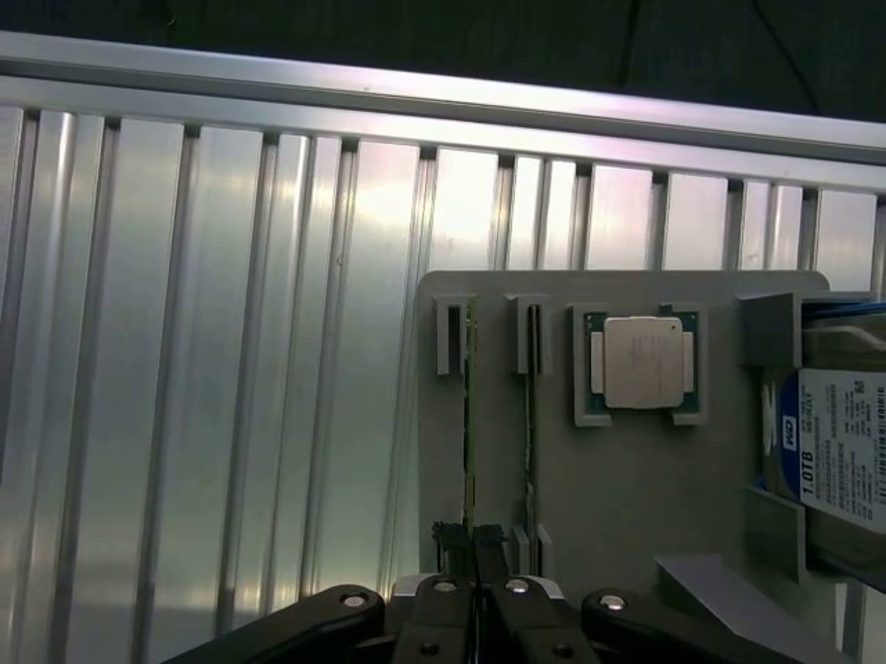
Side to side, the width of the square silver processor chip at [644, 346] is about 1.5 in.
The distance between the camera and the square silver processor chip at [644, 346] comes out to 10.0 in.
